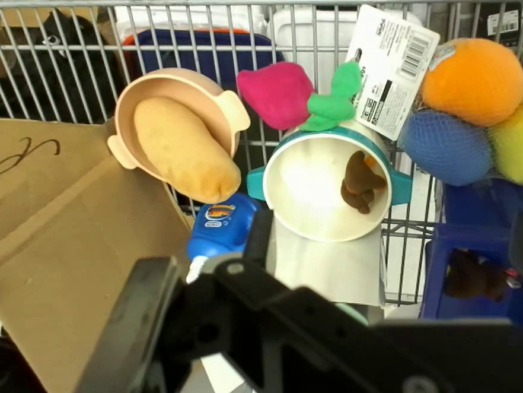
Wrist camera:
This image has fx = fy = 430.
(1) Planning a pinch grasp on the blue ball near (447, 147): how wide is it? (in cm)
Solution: Somewhere near 6 centimetres.
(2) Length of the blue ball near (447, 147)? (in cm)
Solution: I'd put the blue ball near (447, 147) at 8 centimetres.
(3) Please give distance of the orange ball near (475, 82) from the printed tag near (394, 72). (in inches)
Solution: Estimated: 3 inches.
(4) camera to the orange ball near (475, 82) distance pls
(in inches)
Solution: Close to 13 inches.
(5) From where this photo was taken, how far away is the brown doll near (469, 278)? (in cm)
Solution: It's 48 centimetres away.
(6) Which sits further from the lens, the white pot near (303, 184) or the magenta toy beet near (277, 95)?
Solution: The white pot is more distant.
